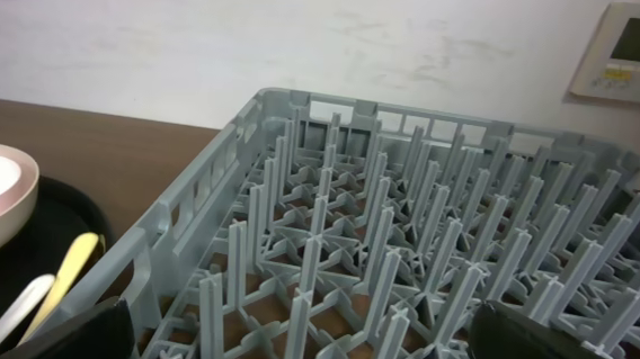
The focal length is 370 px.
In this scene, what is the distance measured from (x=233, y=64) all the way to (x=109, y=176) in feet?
0.817

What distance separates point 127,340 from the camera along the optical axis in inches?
3.55

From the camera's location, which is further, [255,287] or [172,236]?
[255,287]

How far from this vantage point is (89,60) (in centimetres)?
57.9

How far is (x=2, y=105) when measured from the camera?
1.969ft

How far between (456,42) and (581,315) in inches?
14.82

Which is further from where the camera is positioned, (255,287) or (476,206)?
(476,206)

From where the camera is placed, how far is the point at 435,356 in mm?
270

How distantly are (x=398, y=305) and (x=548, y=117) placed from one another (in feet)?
1.431

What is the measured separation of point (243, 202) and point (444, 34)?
372mm

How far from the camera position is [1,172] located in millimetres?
364

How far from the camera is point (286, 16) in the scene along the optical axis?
530 mm

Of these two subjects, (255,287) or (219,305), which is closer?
(219,305)

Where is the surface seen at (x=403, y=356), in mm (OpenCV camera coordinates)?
(62, 131, 272)

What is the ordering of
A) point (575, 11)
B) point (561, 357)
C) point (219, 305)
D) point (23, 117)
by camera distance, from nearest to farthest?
point (561, 357) → point (219, 305) → point (575, 11) → point (23, 117)

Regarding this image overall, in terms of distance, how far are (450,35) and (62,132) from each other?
59.6 cm

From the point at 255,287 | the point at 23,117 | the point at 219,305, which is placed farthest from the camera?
the point at 23,117

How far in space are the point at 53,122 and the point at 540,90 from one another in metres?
0.760

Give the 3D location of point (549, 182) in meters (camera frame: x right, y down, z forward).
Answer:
(0.293, 0.005, 0.480)

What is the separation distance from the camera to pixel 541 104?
0.565 m

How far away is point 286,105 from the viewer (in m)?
0.510

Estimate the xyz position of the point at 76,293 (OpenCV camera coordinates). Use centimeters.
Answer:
(-12.0, 5.6, 17.2)

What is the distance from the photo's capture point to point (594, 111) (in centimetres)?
56.6
